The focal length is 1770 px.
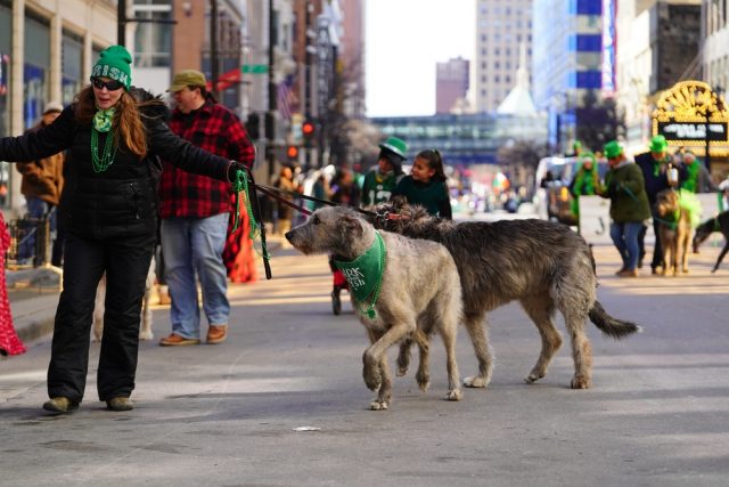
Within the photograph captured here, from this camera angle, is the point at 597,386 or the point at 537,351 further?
the point at 537,351

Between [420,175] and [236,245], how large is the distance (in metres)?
7.67

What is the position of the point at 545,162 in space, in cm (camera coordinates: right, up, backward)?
(707, 317, -6912)

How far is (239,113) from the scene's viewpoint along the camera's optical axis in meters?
69.1

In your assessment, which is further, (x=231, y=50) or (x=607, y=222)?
(x=231, y=50)

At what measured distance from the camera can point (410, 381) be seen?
10859 mm

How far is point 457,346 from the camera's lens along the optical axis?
13.2 meters

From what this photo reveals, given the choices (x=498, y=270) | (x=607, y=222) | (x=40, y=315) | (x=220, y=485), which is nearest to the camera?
(x=220, y=485)

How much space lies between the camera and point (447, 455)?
25.2 ft

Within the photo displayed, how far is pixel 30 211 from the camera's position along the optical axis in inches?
835

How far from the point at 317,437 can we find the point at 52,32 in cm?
2796

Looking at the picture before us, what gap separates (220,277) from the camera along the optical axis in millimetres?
13641

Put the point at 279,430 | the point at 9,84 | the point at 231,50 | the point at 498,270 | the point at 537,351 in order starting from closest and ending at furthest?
the point at 279,430
the point at 498,270
the point at 537,351
the point at 9,84
the point at 231,50

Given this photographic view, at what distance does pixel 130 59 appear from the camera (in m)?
9.37

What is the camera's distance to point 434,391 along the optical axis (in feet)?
33.7

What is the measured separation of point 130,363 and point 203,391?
0.98 metres

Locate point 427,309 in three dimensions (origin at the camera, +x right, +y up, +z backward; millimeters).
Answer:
(360, -376, -10047)

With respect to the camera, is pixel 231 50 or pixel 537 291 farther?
pixel 231 50

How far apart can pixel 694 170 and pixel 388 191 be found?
1220 centimetres

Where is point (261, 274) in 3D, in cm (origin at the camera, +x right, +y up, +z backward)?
(-158, -47, -2702)

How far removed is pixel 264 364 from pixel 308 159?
6785 centimetres

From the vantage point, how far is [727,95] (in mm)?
72750

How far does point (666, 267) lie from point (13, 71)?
13.7 meters
